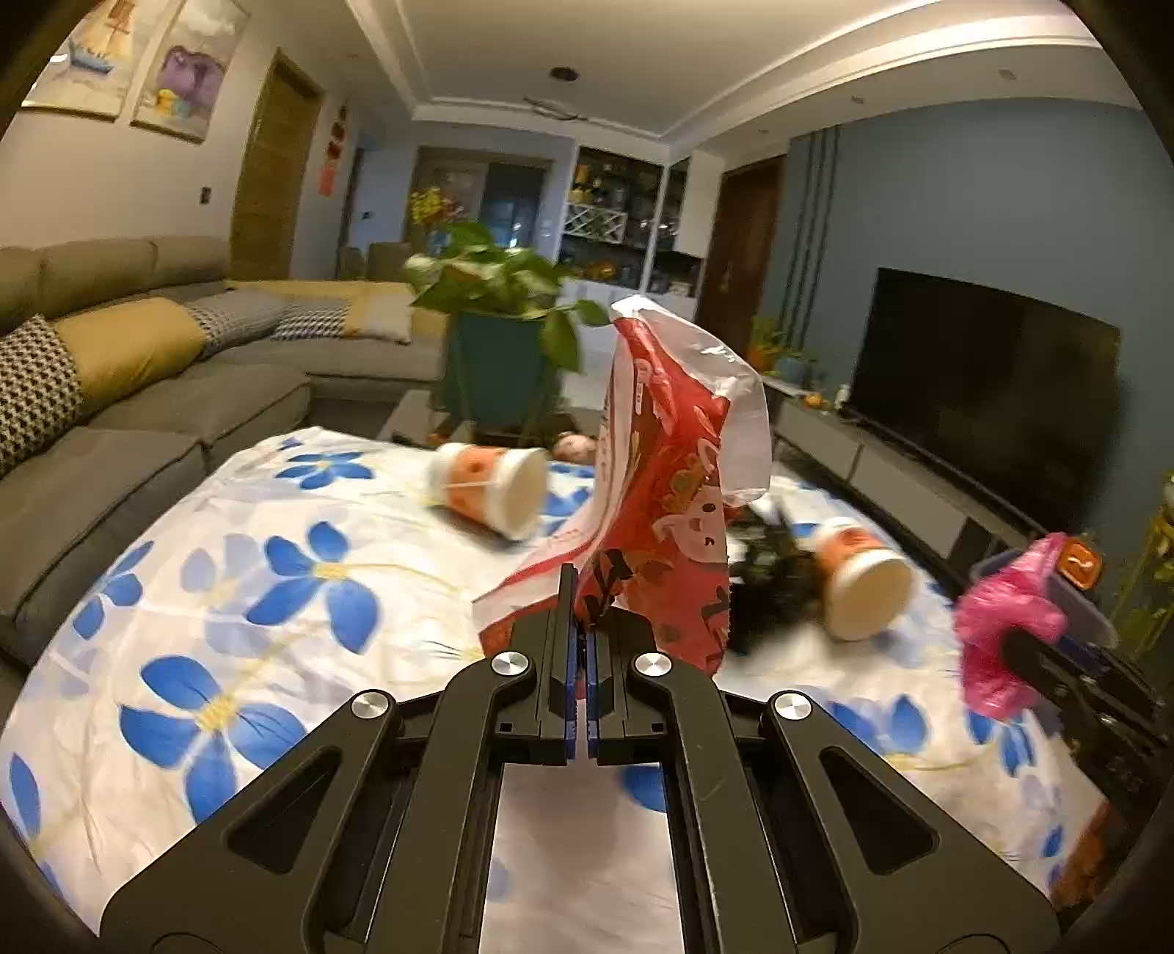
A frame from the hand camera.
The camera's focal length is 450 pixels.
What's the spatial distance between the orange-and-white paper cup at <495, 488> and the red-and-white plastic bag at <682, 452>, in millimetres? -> 229 mm
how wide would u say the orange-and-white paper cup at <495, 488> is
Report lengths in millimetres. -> 56 mm
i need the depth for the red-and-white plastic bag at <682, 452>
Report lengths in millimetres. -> 90 mm
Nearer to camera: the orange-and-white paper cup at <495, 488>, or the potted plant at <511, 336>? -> the orange-and-white paper cup
